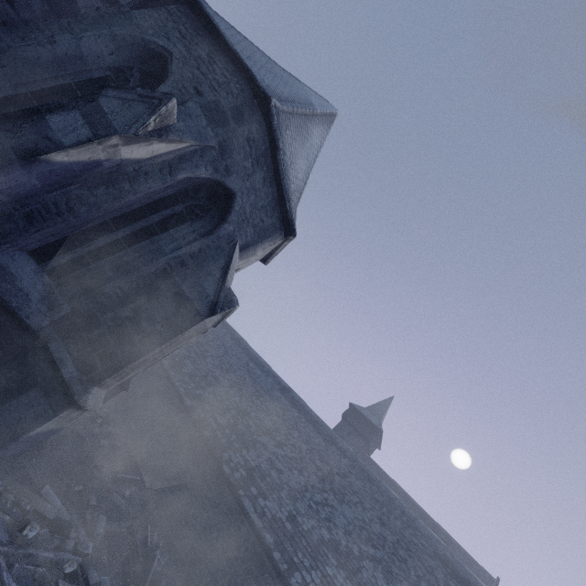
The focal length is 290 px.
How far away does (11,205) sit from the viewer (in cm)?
394

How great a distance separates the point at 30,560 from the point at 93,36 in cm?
873

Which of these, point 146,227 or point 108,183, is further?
point 146,227

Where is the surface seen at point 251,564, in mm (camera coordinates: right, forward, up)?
(-1429, 10047, -9309)

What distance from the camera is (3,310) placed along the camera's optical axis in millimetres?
4391

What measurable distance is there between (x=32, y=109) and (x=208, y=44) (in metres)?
3.64

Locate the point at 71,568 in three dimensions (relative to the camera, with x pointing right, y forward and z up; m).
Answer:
(-3.92, 5.20, -4.88)

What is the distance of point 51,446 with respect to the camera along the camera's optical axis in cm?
773

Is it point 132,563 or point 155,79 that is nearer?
point 155,79

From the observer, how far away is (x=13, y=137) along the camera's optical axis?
3.16m

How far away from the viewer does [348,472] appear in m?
16.3

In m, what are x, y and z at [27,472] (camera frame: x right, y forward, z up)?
(-5.33, 5.89, -3.61)

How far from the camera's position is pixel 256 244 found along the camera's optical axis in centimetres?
704

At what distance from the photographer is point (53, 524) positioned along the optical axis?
18.1 feet

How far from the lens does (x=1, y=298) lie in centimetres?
430

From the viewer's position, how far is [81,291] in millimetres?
5184

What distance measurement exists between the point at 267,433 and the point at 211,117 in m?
15.3

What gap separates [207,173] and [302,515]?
43.7ft

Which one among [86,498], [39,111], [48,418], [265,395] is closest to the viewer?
[39,111]

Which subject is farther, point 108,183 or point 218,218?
point 218,218

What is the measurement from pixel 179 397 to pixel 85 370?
11459 mm

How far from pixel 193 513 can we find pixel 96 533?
593 cm

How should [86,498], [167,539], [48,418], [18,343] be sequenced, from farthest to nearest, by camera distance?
[167,539], [86,498], [18,343], [48,418]
